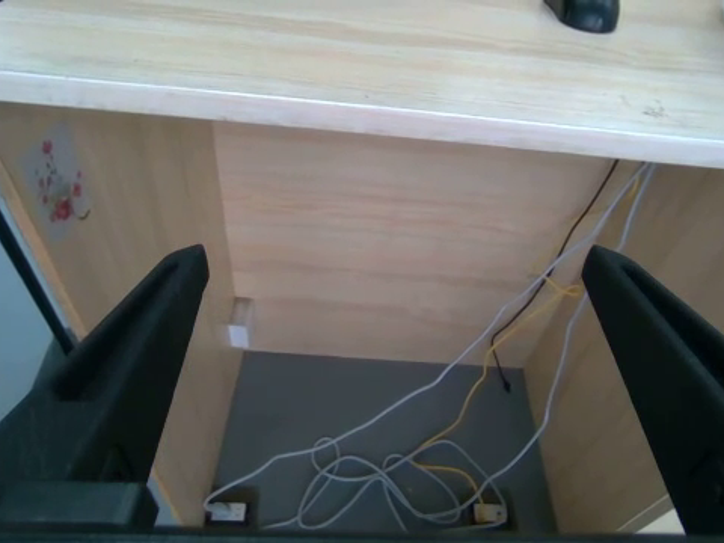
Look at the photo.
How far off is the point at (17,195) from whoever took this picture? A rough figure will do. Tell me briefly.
I'd say 384 mm.
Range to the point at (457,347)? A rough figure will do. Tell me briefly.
The depth is 1280 mm.
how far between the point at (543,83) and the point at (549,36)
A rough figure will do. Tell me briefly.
Approximately 102 mm.
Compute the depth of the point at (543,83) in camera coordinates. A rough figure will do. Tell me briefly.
That's 351 mm.
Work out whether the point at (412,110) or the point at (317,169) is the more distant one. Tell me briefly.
The point at (317,169), it's more distant.
